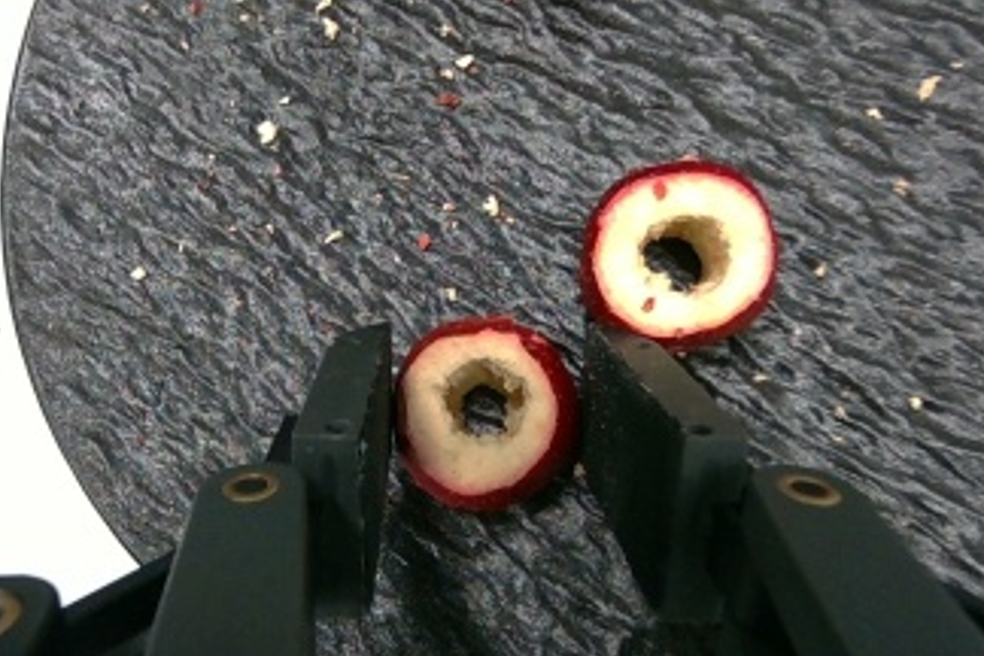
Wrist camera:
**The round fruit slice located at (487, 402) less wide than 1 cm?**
no

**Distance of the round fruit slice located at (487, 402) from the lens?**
10.0 cm

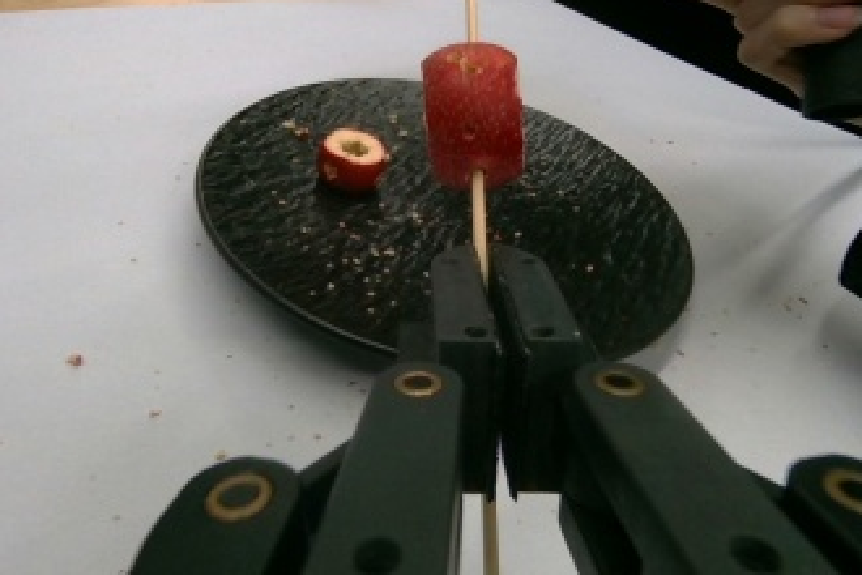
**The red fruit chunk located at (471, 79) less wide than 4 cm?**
yes

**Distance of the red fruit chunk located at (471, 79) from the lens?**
10.1 cm

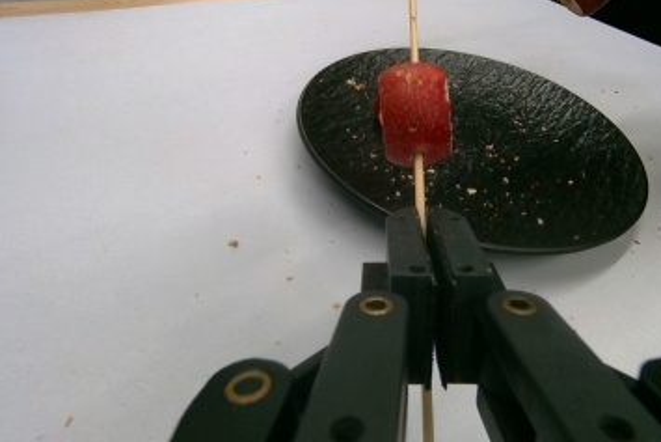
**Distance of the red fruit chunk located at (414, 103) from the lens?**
9.6 cm

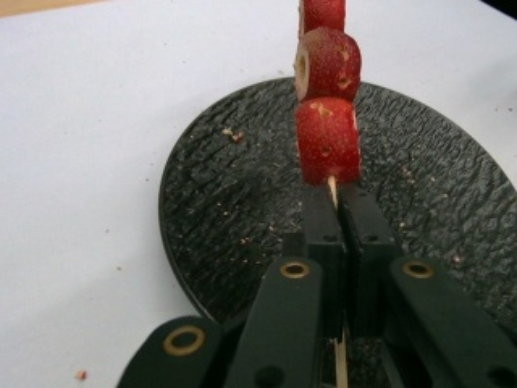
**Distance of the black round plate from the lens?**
22.5 cm

